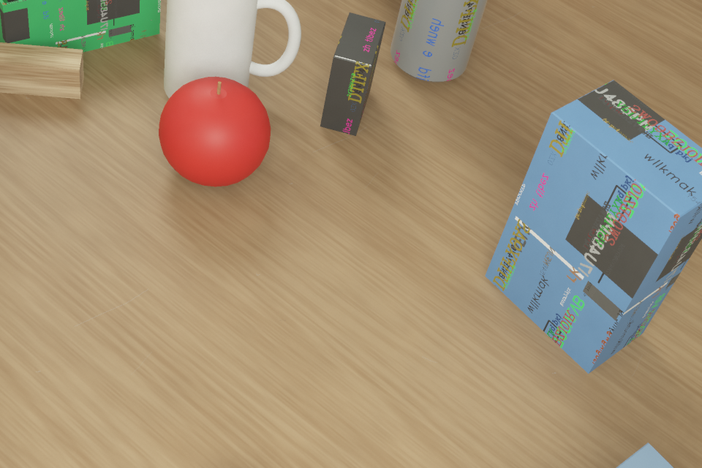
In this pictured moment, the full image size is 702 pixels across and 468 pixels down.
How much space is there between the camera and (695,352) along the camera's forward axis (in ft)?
2.542

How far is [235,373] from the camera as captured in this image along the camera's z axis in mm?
699

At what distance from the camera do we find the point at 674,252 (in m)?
0.673

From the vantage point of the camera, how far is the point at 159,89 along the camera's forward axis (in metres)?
0.867

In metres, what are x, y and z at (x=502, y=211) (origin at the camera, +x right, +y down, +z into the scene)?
(0.119, -0.018, 0.838)

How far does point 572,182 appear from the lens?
679mm

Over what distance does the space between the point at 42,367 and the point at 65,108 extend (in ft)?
0.798

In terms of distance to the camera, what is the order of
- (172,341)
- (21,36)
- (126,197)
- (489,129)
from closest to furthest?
(172,341)
(126,197)
(21,36)
(489,129)

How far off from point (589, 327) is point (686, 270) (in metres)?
0.147

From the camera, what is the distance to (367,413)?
2.279ft

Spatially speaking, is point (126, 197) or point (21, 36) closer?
point (126, 197)

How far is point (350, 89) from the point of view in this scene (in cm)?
83.3

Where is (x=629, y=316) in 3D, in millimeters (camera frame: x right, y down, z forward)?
(187, 56, 712)

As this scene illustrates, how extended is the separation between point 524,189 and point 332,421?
0.201 meters

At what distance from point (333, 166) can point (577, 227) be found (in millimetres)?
225

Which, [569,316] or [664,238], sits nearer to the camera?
[664,238]

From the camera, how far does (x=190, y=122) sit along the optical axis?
75.2 centimetres

